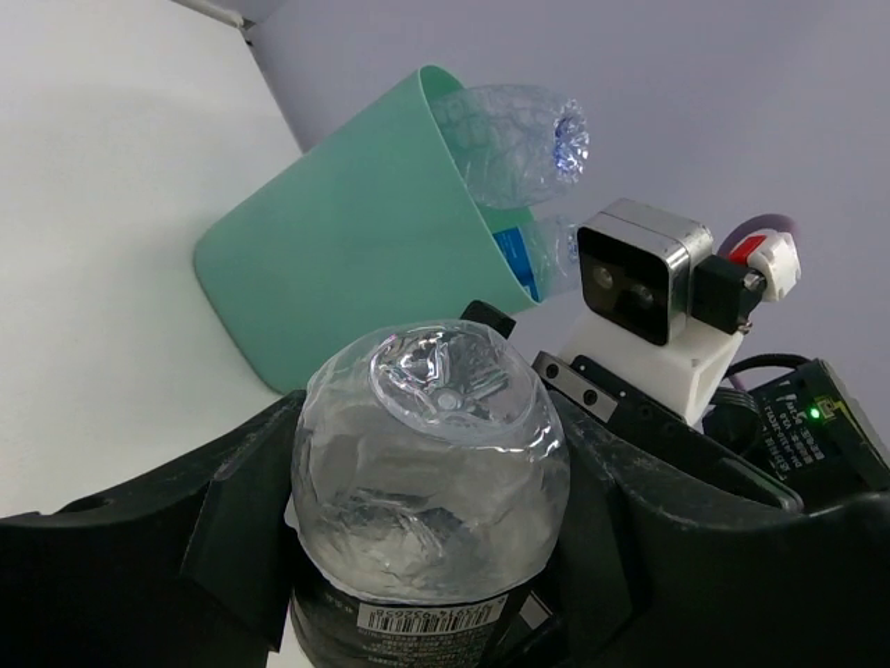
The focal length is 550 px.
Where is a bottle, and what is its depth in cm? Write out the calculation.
Location: (518, 139)
Edge pixels: (455, 161), (583, 118)
Span in pixels = √((583 - 455)² + (161 - 118)²) = 135 px
True span ≈ 9.0 cm
Distance from the camera = focal length · true span / span in pixels = 550 · 9.0 / 135 = 36.7 cm
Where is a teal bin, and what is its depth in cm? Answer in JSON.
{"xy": [366, 237], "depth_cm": 41.4}
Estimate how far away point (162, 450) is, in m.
0.385
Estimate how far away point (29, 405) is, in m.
0.321
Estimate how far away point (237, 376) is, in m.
0.477
